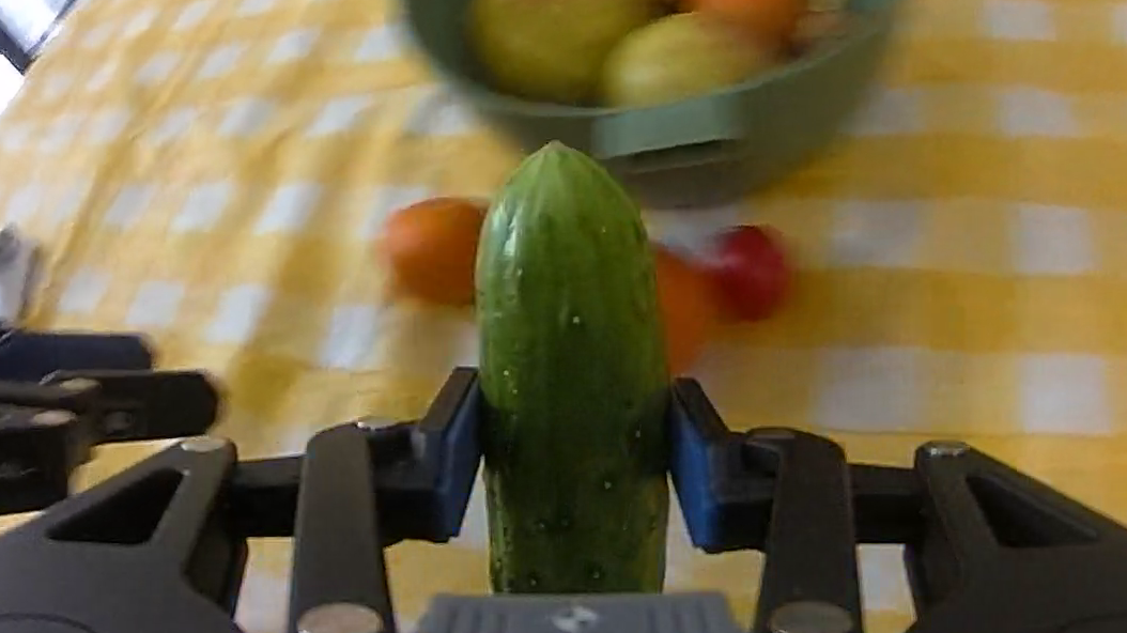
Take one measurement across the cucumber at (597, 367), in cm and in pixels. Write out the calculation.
Actual size: about 2.9 cm
Edges: (481, 371), (665, 365)
Size in the image = sqrt((665 - 481)^2 + (371 - 365)^2) = 184 px
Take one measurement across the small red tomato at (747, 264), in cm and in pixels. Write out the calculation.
Actual size: about 3.0 cm
Edges: (732, 229), (769, 315)
Size in the image = sqrt((769 - 732)^2 + (315 - 229)^2) = 94 px
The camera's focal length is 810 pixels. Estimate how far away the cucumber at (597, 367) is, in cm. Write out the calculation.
Depth = focal length * actual size / size in the image = 810 * 2.9 / 184 = 12.8 cm
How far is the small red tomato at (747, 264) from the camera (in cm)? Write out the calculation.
Depth = focal length * actual size / size in the image = 810 * 3.0 / 94 = 25.9 cm
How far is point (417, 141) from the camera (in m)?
0.35
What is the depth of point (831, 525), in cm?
7.1
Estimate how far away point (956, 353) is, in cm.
22.7
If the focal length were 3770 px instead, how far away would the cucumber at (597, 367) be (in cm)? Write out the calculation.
Depth = focal length * actual size / size in the image = 3770 * 2.9 / 184 = 59.4 cm
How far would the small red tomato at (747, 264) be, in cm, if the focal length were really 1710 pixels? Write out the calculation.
Depth = focal length * actual size / size in the image = 1710 * 3.0 / 94 = 54.6 cm
